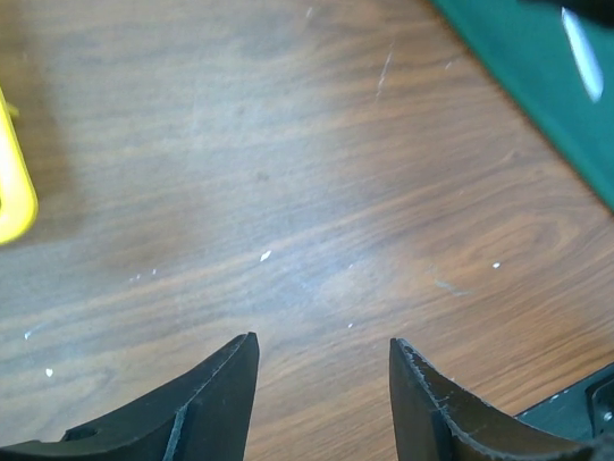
left or right of the gripper, the yellow tray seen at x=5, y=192?
Left
Tell me whether the jaws would still fall short of the yellow tray once pushed 10 centimetres along their axis. Reply YES or NO.
NO
